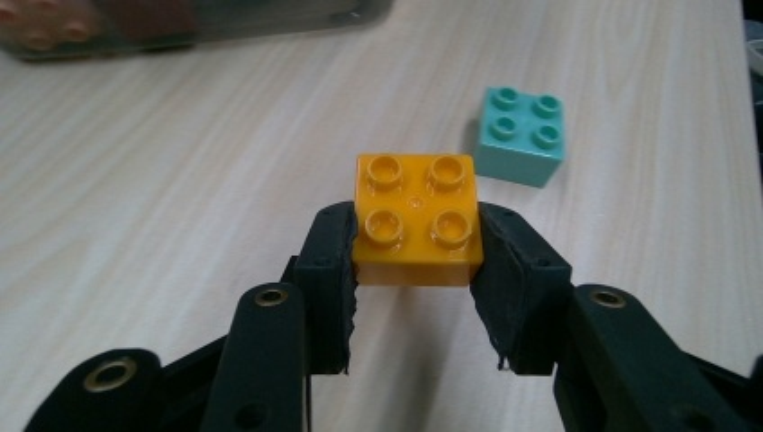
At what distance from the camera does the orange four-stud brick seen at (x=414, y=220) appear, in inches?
3.8 in
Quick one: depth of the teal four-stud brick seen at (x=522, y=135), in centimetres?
14.9 cm
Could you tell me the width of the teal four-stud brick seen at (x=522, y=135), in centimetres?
3.2 cm
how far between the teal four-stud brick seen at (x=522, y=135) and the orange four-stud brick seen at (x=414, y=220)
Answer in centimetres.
7.6 cm
